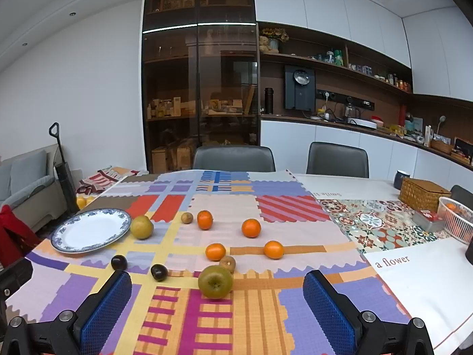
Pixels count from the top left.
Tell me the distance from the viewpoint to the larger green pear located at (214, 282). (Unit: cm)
26.6 cm
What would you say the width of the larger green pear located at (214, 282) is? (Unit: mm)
48 mm
